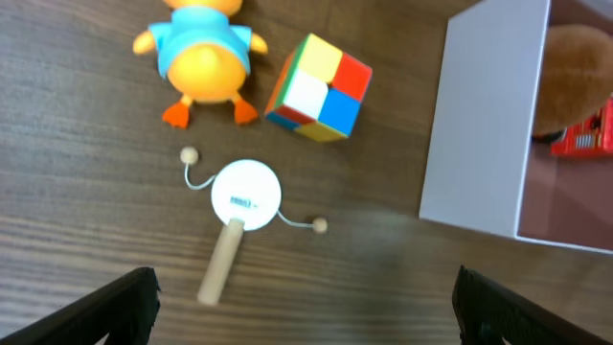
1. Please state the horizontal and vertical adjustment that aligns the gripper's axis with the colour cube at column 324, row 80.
11 millimeters to the right / 39 millimeters up
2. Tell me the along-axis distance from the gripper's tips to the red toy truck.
200 millimeters
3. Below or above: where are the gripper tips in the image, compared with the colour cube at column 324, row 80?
below
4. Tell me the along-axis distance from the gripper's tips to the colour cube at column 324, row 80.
131 millimeters
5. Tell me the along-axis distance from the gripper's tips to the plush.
177 millimeters
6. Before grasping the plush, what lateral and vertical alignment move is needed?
213 millimeters to the right / 25 millimeters up
